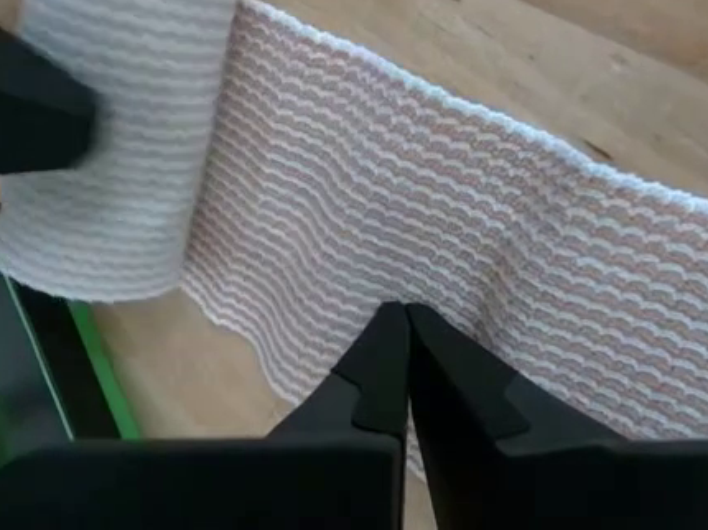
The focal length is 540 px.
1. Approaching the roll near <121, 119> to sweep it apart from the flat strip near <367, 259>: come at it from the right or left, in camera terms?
right
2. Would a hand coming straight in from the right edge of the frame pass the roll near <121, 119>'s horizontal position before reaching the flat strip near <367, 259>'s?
no
